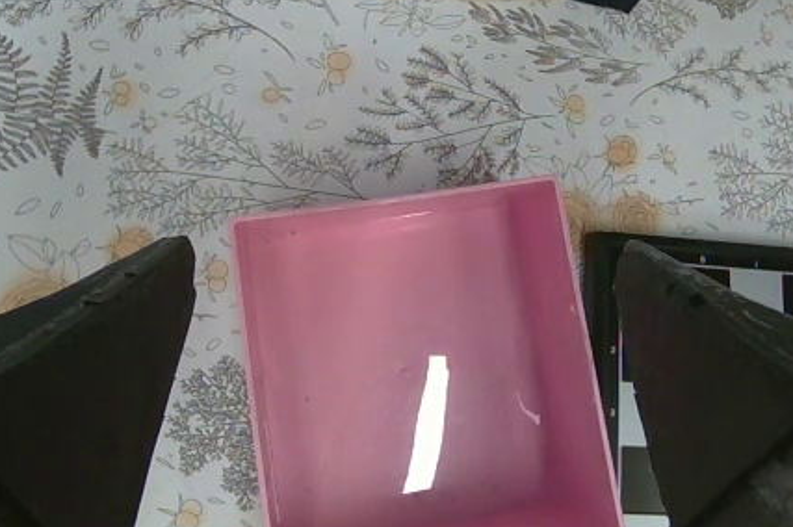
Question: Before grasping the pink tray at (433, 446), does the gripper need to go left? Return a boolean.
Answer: False

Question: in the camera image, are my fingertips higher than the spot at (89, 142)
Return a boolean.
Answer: False

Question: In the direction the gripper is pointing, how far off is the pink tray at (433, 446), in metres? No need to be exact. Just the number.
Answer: 0.05

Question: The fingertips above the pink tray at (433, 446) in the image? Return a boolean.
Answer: True

